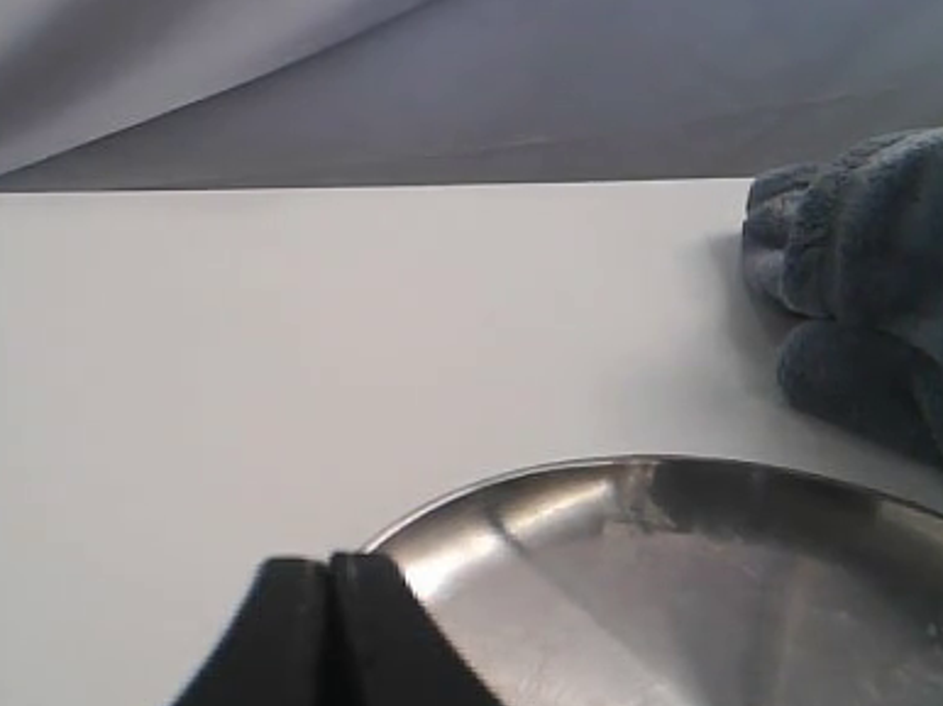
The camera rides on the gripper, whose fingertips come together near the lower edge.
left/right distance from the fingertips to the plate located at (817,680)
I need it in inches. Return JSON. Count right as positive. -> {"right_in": 5.4}
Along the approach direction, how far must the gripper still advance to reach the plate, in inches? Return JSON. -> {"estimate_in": 7.3}
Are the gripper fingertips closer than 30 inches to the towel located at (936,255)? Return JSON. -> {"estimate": true}
